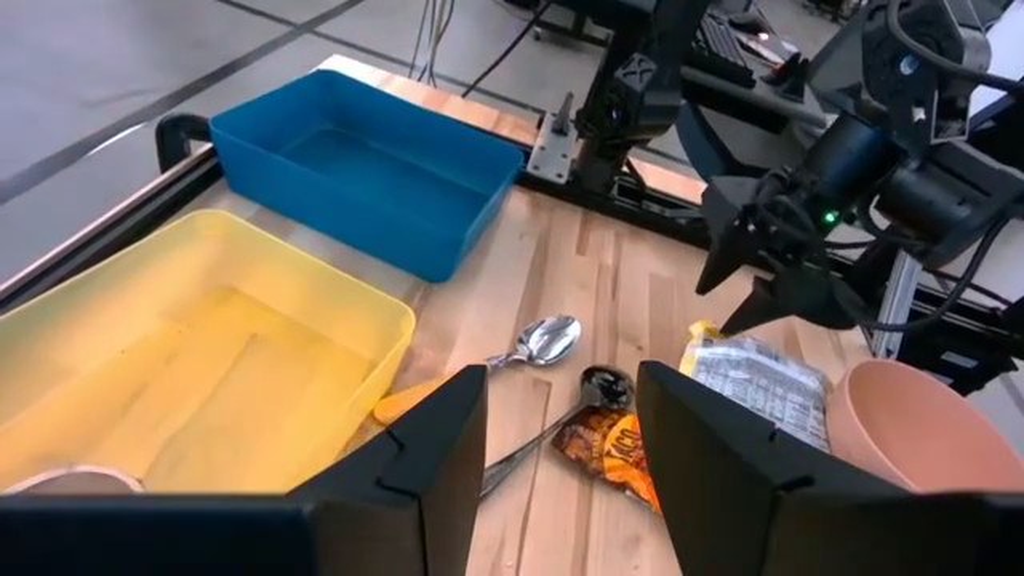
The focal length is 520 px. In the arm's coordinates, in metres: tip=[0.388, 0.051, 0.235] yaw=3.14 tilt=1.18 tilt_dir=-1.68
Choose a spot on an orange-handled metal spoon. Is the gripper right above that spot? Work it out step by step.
Orange-handled metal spoon: at (546, 341)
Where the gripper would land: below the image
Gap right in the image ≈ 0.078 m
Gap up in the image ≈ 0.232 m
Image right, in the arm's axes = (cos(yaw), sin(yaw)) = (cos(3.14), sin(3.14)) = (-1.000, 0.002)
Image up, in the arm's axes = (-sin(yaw), cos(yaw)) = (-0.002, -1.000)
Move = gap right × image right + gap up × image up = 0.078 × (-1.000, 0.002) + 0.232 × (-0.002, -1.000) = (-0.078, -0.232) m
Target = tip + move = (0.388, 0.051) + (-0.078, -0.232) = (0.310, -0.181) m
Distance to move = √((-0.078)² + (-0.232)²) = 0.245 m
Lined up (within 0.02 m)? 0.245 ≥ 0.02, so no
